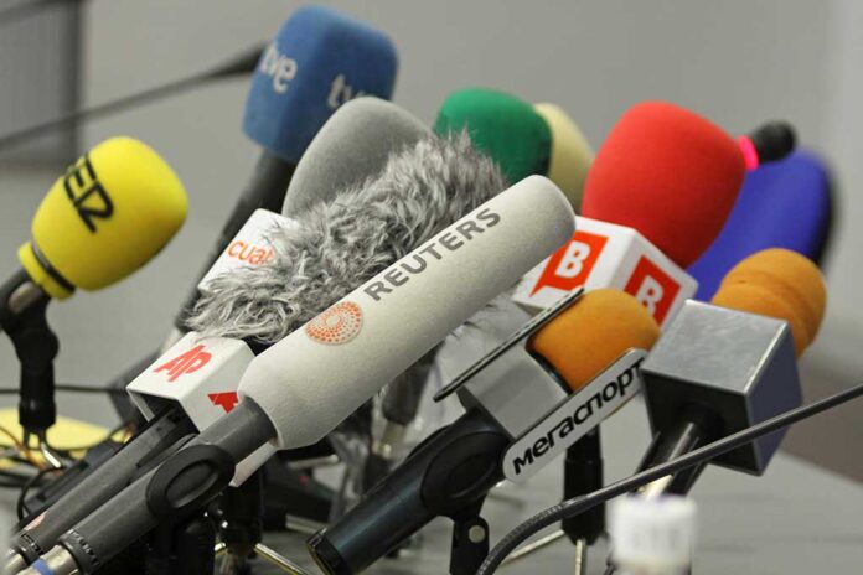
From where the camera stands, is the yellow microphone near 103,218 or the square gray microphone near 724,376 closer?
Weighing the yellow microphone near 103,218 against the square gray microphone near 724,376 for camera distance, the nearer is the square gray microphone.
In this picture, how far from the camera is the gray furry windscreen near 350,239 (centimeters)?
The distance from the camera to the gray furry windscreen near 350,239 is 103.1 centimetres.
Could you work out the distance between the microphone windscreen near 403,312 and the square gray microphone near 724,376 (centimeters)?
The microphone windscreen near 403,312 and the square gray microphone near 724,376 sit about 17.0 centimetres from each other.
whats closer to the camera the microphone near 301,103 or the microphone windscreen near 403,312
Comparing how far the microphone near 301,103 and the microphone windscreen near 403,312 are from the camera, the nearer is the microphone windscreen.
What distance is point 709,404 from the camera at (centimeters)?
The distance between the camera and point 709,404 comes out to 104.0 centimetres.
